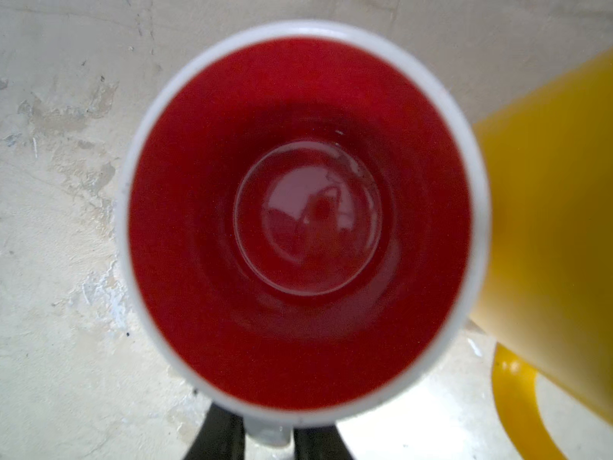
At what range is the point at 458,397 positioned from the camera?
0.459 ft

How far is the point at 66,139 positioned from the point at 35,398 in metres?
0.17

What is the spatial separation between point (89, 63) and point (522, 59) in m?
0.23

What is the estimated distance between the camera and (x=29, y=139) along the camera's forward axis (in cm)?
14.6

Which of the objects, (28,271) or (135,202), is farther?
(28,271)

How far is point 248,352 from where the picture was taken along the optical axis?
7.8 centimetres

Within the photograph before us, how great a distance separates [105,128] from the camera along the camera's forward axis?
142 mm

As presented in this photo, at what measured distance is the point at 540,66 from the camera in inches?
4.97

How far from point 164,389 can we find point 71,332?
0.07 metres

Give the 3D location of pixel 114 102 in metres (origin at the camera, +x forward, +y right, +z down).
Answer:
(0.140, -0.116, -0.072)

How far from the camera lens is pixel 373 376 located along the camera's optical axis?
0.06 meters

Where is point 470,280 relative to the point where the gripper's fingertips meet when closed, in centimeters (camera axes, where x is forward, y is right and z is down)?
(-4.1, 4.3, -3.9)

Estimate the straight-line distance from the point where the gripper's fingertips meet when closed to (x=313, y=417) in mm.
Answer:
39

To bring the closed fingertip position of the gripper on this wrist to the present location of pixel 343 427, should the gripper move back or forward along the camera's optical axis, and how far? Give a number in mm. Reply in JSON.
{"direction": "forward", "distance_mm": 51}

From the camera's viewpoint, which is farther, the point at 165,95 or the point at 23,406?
the point at 23,406

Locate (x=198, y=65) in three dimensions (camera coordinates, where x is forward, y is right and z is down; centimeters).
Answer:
(5.7, -2.6, -3.6)

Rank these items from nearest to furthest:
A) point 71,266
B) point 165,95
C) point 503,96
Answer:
point 165,95
point 503,96
point 71,266

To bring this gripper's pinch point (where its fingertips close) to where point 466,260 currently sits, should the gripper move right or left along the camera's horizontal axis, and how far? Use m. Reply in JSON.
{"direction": "right", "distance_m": 0.043}

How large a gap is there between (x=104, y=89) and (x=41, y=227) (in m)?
0.09

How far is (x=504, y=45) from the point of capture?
12.6cm

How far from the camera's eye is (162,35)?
13.6 centimetres

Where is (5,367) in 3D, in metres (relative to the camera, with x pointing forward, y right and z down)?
(0.160, -0.212, 0.091)

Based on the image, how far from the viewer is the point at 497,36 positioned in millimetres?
126

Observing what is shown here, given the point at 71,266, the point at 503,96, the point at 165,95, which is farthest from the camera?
the point at 71,266

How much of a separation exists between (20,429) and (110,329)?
0.348 feet

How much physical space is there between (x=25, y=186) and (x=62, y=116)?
0.05 metres

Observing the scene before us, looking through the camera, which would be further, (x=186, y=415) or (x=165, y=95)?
(x=186, y=415)
